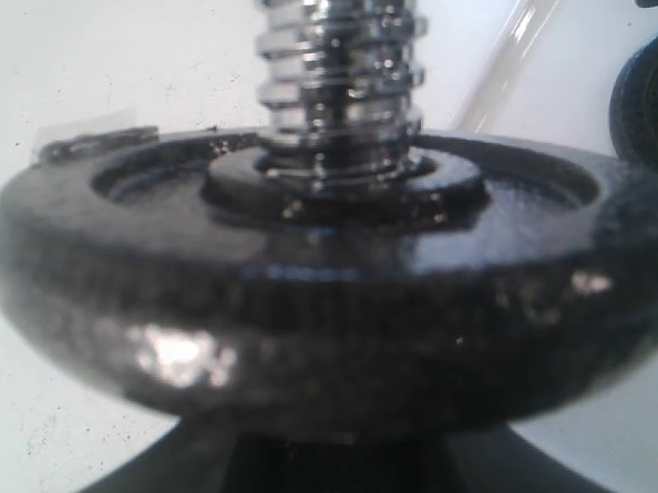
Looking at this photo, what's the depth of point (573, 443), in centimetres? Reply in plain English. The camera is separated from point (573, 443) by 19.1 centimetres.
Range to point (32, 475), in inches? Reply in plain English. From the viewpoint of this photo, point (32, 475) is 9.4 inches away.
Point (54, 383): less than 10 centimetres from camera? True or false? false
